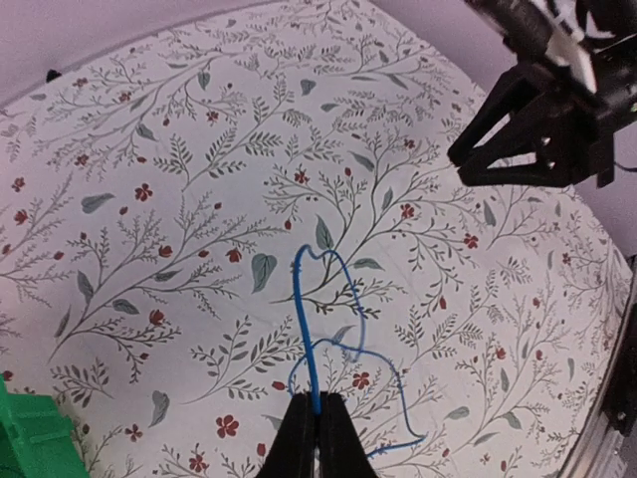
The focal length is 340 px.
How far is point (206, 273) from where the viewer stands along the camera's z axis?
25.0 cm

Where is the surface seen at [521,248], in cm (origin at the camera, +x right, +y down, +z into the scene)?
(23.0, 1.6, 33.3)

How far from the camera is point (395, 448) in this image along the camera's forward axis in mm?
220

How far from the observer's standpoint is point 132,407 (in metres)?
0.195

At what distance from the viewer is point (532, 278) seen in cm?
32.0

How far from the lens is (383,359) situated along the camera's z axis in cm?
25.0

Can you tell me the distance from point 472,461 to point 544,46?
1.013ft

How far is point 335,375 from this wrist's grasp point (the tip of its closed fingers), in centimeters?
15.4

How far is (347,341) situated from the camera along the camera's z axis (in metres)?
0.252

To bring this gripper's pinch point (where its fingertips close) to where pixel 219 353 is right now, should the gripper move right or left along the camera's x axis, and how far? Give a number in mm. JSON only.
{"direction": "left", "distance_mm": 69}

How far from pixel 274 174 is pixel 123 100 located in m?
0.191

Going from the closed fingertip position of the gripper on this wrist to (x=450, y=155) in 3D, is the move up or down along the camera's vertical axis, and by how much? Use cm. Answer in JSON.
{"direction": "up", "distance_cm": 10.8}

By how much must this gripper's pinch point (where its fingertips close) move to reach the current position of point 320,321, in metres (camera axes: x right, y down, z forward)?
(0.004, 0.014, 0.160)

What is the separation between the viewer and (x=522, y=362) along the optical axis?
27.3cm

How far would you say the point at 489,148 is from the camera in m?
0.192

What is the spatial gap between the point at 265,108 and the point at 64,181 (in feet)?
0.707

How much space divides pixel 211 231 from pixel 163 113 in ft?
0.481

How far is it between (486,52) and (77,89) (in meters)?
0.603

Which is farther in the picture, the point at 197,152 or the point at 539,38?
the point at 197,152

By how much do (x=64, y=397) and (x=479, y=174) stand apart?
0.335 meters

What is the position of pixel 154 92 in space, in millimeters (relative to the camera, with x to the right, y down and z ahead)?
(-174, -154, 318)

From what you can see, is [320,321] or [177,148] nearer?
[320,321]

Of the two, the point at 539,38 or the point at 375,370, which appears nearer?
the point at 539,38

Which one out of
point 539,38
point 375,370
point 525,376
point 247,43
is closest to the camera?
point 539,38

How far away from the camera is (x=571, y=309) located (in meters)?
0.316

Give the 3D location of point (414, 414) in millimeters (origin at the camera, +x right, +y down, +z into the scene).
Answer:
(78, 142, 235)

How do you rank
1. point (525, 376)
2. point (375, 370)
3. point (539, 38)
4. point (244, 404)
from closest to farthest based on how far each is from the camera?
point (539, 38)
point (244, 404)
point (375, 370)
point (525, 376)
